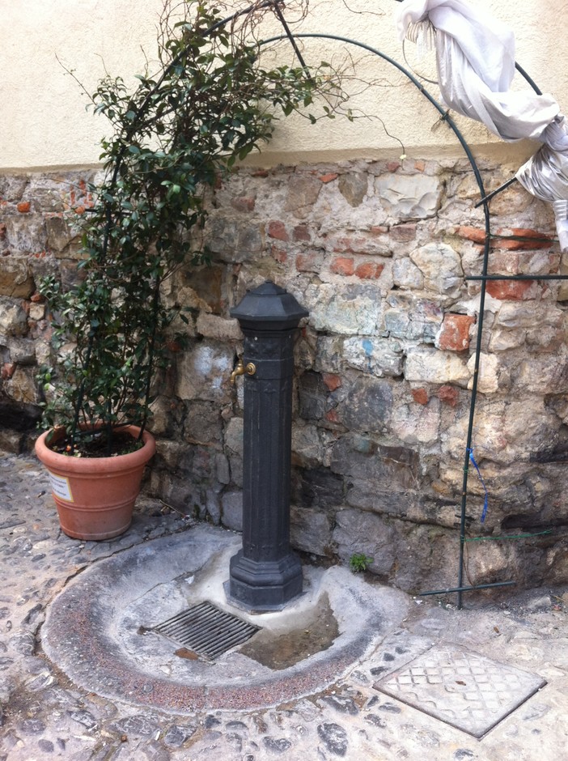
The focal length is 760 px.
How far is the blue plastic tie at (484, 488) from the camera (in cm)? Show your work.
Endpoints: (470, 447), (484, 522)
Physical span ≈ 28.9 cm
Span in pixels = √((484 − 470)² + (522 − 447)²) = 76 px
Depth = focal length × physical span / span in pixels = 760 × 28.9 / 76 = 289.0 cm
